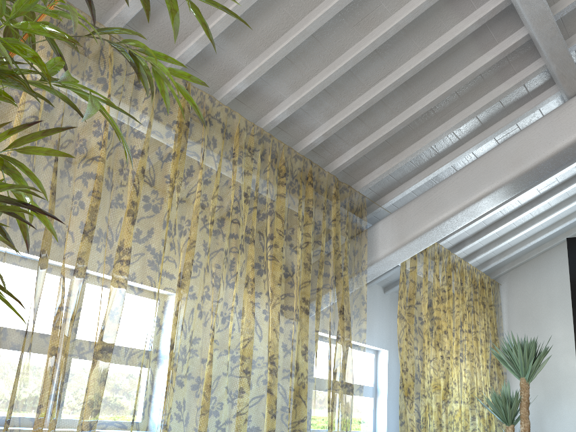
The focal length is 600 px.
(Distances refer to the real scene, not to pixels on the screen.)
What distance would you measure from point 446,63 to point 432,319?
8800 mm

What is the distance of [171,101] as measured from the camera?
8526 millimetres

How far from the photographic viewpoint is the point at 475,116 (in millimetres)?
4545

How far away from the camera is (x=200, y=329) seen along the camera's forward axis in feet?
25.3

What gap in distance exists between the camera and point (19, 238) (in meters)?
7.50

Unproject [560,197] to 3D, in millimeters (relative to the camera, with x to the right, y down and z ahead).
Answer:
(2853, -199, 6329)

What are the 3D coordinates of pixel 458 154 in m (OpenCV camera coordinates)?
(1.40, -0.50, 4.94)

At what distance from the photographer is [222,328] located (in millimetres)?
8161

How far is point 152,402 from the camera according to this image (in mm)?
7556

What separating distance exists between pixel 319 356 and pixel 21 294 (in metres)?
4.37

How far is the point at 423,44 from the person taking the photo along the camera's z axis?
151 inches

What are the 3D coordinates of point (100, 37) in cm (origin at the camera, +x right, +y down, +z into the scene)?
(-34, -32, 105)

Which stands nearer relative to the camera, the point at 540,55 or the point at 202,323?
the point at 540,55

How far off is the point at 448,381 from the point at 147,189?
1143cm

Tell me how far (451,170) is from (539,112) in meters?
0.84

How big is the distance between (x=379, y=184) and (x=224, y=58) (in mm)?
2092

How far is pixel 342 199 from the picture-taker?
9.53m

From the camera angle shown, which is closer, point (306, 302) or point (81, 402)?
point (81, 402)

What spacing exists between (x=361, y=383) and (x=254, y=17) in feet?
24.3

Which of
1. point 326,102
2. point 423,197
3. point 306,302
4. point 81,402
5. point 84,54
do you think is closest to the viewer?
point 326,102

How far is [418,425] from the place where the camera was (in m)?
10.7

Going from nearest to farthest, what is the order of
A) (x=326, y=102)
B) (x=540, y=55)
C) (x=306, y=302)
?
(x=326, y=102), (x=540, y=55), (x=306, y=302)
